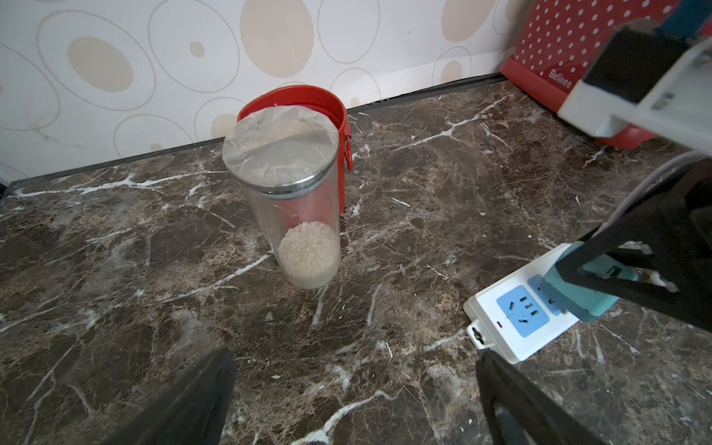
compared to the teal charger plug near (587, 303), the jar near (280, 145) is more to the left in this shot.
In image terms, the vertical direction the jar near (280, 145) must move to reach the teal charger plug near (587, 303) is down.
